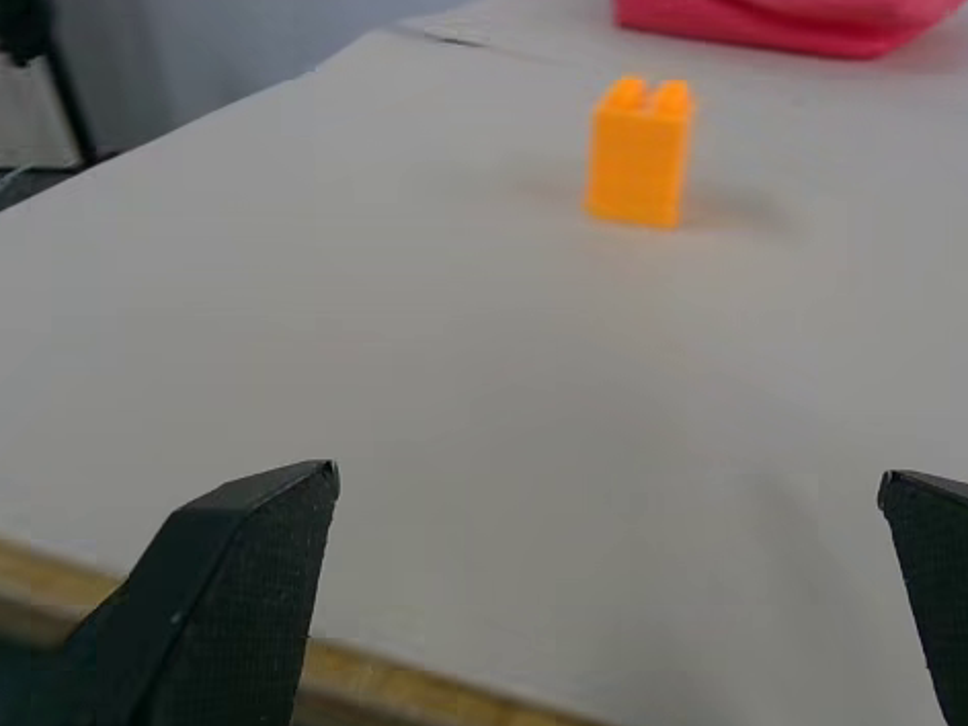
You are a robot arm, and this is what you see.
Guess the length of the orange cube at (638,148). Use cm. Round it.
About 5 centimeters
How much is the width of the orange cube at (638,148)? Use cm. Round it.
About 3 centimeters
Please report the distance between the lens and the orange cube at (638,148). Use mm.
About 255 millimeters
